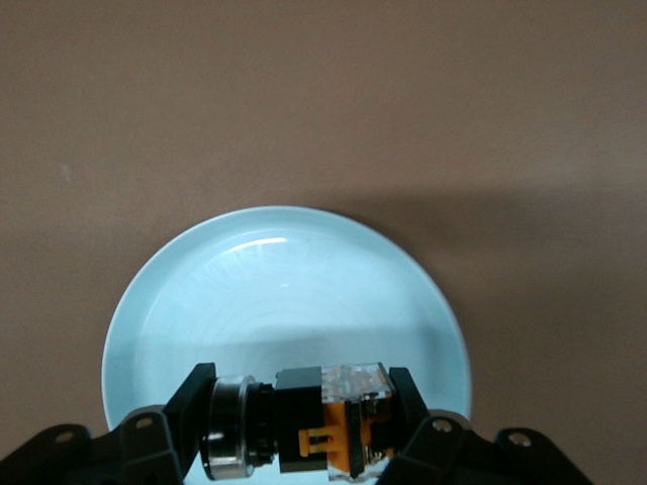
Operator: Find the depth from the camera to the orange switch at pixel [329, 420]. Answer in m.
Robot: About 0.127 meters
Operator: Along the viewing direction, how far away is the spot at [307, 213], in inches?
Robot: About 7.2 inches
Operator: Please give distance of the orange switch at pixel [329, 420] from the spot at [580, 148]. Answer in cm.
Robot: About 17.6 centimeters
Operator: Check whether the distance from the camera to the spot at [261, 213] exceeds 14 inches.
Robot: No
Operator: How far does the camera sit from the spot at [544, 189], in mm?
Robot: About 195 millimeters
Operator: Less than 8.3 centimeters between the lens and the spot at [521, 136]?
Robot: No
